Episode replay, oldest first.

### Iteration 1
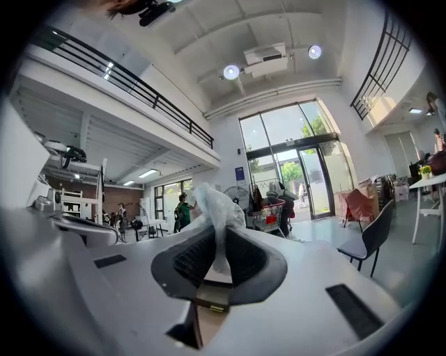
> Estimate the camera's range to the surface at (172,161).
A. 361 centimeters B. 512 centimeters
A. 361 centimeters

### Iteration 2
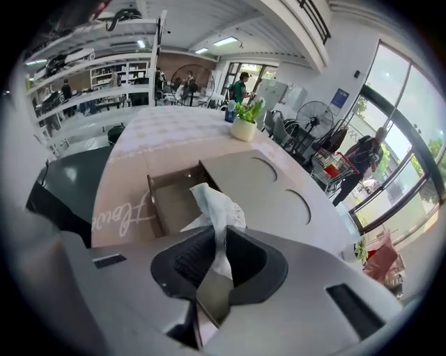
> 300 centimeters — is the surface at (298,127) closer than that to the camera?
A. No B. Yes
B. Yes
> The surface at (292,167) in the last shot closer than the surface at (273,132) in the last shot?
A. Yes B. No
A. Yes
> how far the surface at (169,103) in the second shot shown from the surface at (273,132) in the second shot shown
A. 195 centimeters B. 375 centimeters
B. 375 centimeters
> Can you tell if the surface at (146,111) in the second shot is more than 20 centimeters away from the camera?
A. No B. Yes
B. Yes
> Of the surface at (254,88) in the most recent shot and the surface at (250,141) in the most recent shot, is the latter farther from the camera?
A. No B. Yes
A. No
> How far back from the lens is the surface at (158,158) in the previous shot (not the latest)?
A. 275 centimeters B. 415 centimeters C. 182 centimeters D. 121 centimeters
A. 275 centimeters
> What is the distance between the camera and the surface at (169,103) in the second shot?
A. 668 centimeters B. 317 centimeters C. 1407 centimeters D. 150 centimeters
B. 317 centimeters
